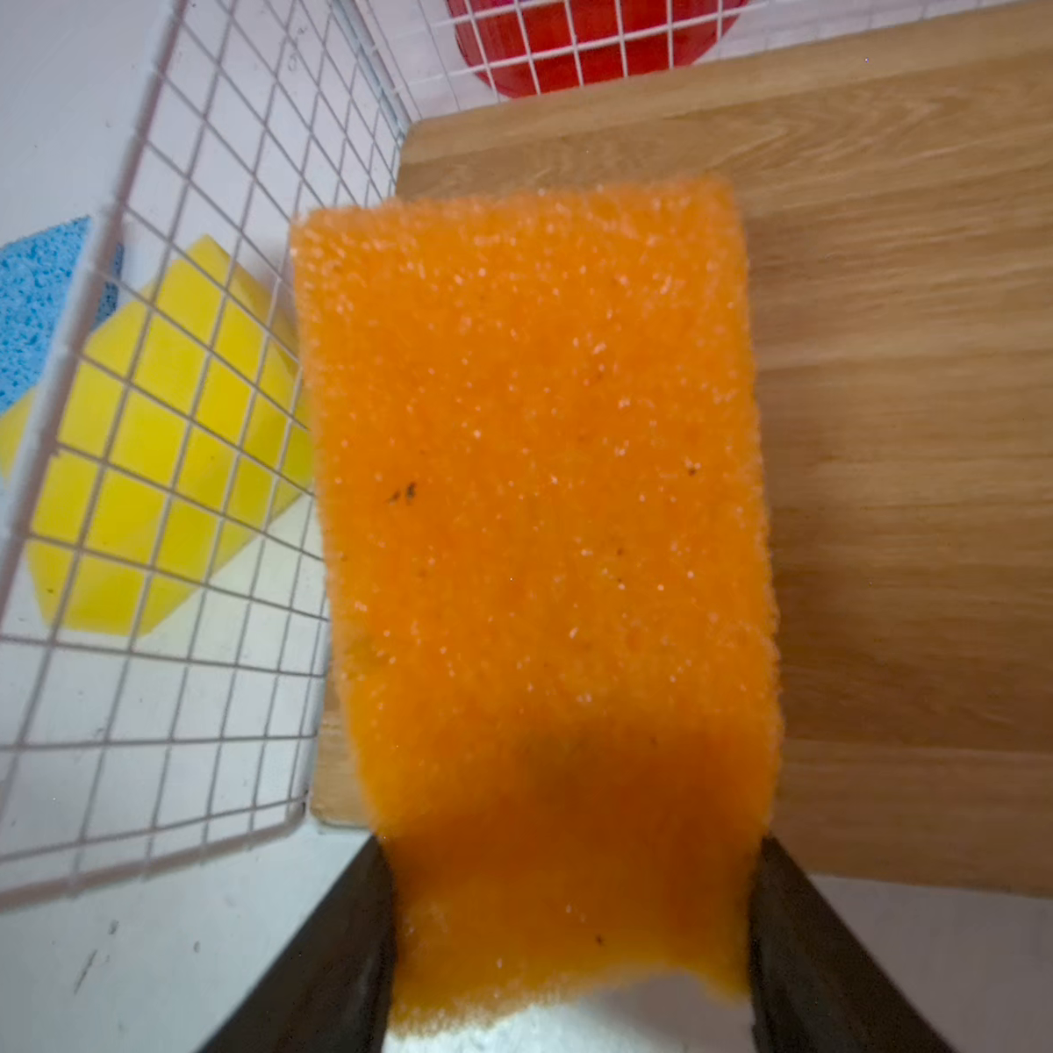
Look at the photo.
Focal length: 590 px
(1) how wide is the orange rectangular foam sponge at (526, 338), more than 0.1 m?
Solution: no
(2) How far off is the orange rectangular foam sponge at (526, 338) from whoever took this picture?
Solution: 3.4 in
